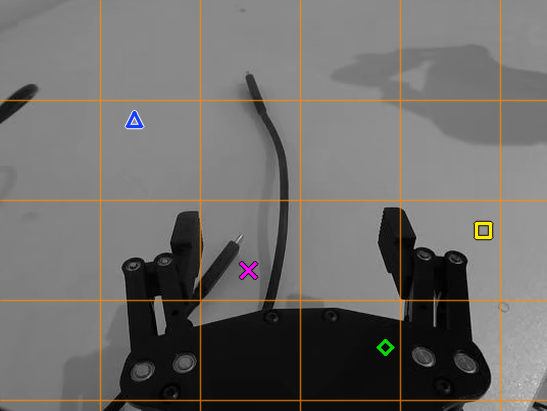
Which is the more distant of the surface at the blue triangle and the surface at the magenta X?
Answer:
the surface at the blue triangle
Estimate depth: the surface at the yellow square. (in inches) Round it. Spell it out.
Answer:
ten inches
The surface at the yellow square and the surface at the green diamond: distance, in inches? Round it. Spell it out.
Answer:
seven inches
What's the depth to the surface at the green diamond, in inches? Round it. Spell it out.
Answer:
four inches
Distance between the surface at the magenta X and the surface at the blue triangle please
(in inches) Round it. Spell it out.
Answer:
seven inches
